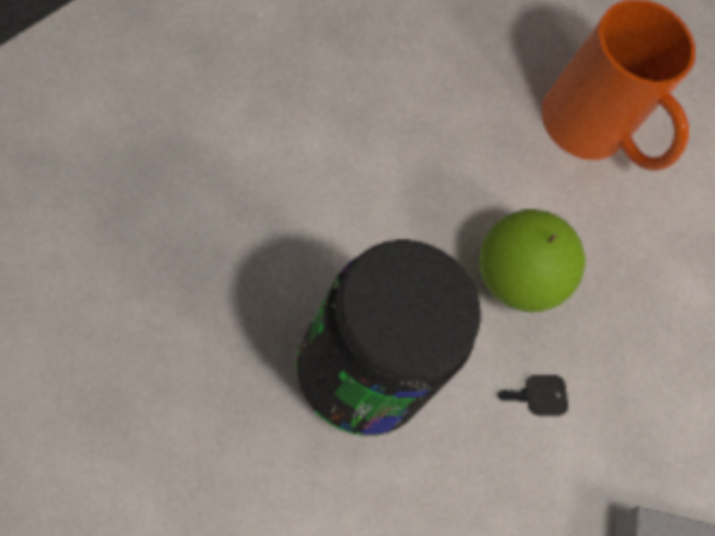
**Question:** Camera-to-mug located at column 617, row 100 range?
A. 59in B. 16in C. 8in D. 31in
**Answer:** D. 31in

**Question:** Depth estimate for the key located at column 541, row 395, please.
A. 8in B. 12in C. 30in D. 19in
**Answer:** C. 30in

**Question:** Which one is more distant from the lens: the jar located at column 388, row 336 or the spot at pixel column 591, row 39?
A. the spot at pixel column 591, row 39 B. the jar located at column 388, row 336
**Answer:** A. the spot at pixel column 591, row 39

